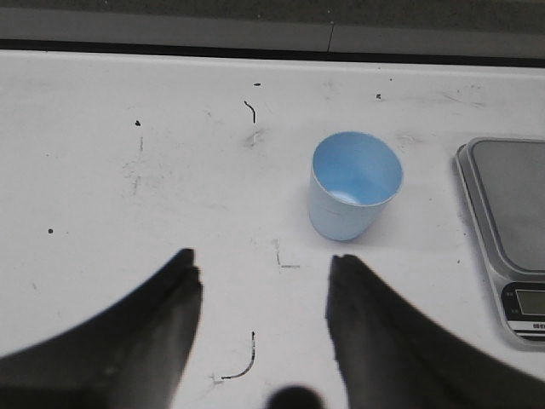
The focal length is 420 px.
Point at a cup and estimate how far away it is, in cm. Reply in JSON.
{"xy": [356, 176], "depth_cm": 40.1}
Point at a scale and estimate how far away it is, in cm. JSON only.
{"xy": [502, 170], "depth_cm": 40.4}
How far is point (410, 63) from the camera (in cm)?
54.5
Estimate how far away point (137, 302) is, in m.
0.088
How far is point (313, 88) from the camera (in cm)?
50.6
